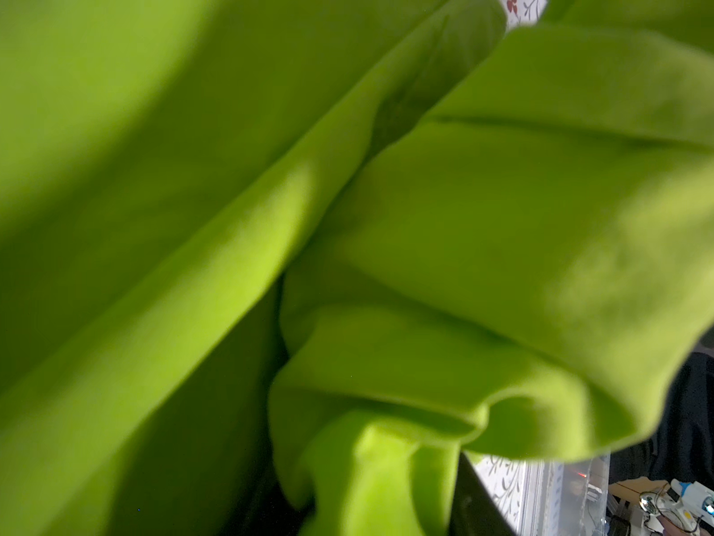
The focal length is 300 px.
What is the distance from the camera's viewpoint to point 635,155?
0.170 feet

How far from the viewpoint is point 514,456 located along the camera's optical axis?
0.220 feet

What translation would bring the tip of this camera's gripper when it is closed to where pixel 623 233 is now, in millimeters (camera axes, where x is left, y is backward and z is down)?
(-42, 44, -56)

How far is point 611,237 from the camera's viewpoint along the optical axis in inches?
2.03

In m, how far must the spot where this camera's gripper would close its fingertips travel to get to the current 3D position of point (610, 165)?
0.09

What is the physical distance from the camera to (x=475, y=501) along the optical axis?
62mm

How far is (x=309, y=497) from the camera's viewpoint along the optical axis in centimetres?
6.1

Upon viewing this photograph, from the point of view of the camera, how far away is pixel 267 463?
0.07 metres

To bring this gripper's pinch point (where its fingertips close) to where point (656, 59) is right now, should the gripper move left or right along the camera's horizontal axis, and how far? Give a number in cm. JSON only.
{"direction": "right", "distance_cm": 4.7}

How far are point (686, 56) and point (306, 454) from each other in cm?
9.7

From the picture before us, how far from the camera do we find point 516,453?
0.07 meters

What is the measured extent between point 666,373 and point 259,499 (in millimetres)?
89

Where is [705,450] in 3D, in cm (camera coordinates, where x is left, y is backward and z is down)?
(-86.6, -69.9, 42.3)

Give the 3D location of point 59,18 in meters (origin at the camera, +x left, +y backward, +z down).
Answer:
(0.043, -0.046, -0.034)

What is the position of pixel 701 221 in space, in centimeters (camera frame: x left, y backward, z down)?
(-6.1, -5.0, -0.8)

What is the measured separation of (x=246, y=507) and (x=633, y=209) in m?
0.10

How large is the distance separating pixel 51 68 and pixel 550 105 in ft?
0.27

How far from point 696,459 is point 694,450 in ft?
0.06

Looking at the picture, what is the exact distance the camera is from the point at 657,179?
5.0cm

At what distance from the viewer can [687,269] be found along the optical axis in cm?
5.1

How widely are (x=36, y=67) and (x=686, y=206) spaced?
106 mm
